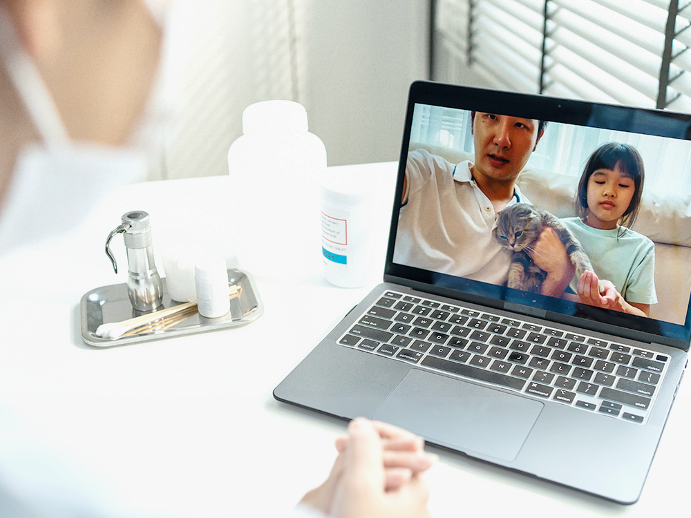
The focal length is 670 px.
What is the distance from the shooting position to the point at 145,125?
260 millimetres

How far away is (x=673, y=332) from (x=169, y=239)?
69cm

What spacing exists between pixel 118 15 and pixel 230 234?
77 centimetres

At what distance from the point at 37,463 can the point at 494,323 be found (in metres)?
0.54

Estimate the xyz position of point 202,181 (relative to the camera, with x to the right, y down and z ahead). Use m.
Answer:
(-0.25, -0.14, 1.19)

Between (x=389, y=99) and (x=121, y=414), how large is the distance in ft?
5.59

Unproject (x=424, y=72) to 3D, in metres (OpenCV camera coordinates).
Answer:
(0.26, -0.60, 2.16)

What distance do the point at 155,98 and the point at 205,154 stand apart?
1967mm

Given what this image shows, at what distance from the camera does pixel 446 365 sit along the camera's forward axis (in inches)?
26.3

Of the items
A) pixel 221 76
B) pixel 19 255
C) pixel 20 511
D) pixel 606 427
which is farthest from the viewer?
pixel 221 76

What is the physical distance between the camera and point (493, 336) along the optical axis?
2.31 feet

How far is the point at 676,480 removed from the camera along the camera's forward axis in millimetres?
543

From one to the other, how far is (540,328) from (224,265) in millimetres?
365

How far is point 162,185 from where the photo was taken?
3.84 ft

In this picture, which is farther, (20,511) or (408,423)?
(408,423)

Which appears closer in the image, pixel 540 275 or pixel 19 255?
pixel 19 255

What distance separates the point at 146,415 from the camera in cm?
63

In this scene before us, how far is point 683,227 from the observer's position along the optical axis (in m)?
0.66

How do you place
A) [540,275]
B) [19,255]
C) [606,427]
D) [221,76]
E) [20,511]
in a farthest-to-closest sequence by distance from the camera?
[221,76] → [540,275] → [606,427] → [19,255] → [20,511]

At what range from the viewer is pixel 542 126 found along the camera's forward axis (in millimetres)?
717

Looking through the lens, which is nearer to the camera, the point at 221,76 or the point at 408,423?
the point at 408,423

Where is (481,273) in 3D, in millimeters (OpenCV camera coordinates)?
(156, 16, 761)

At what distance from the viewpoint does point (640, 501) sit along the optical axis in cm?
52
